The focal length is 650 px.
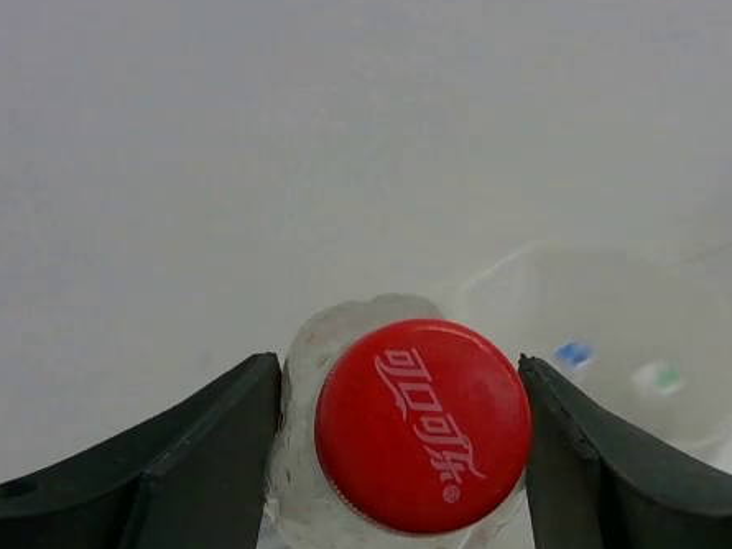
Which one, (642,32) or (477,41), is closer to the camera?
(477,41)

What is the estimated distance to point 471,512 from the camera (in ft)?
0.331

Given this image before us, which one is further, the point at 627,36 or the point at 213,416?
the point at 627,36

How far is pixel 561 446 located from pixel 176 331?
492 mm

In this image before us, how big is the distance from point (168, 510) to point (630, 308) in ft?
1.698

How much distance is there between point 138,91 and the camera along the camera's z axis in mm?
444

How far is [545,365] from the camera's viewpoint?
13.5 cm

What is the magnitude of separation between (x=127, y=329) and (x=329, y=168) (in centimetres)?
21.0

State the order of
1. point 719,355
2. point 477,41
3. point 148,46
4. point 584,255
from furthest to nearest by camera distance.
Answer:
point 584,255
point 477,41
point 719,355
point 148,46

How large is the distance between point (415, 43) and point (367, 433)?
17.03 inches

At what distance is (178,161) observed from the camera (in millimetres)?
479

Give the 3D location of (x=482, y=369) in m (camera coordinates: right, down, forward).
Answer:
(0.020, 0.016, 0.109)

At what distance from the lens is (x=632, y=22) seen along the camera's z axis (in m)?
0.535

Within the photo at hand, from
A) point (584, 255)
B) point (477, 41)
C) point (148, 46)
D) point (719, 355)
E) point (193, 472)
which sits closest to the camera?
point (193, 472)

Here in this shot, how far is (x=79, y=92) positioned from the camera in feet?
1.422

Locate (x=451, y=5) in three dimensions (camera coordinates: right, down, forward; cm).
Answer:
(6.4, -20.0, 47.9)

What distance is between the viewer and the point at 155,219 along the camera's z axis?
1.629ft

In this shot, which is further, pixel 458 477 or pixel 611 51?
pixel 611 51

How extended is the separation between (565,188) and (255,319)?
0.315m

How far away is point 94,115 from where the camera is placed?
1.455ft

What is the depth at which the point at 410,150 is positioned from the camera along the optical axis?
53.3 cm

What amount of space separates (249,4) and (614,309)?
0.377 metres

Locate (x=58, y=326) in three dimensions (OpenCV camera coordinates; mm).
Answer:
(-237, 41, 517)
